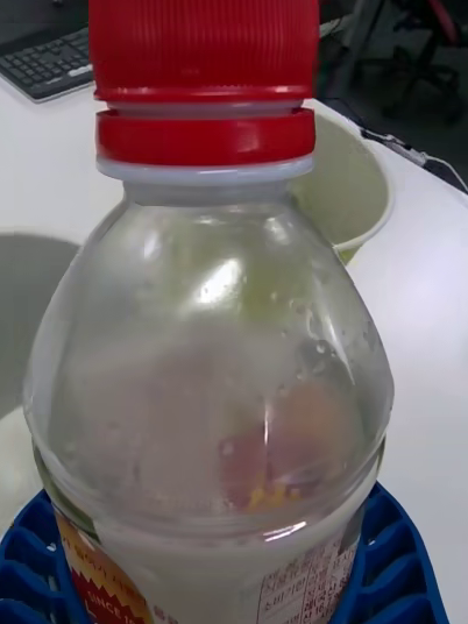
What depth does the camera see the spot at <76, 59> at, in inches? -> ~33.0 in
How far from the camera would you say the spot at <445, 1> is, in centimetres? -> ~216.6 cm
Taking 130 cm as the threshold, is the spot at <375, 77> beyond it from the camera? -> yes
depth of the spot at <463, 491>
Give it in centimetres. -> ~49.8 cm
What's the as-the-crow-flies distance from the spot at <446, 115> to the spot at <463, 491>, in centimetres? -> ~262.1 cm
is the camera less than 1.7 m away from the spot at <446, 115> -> no
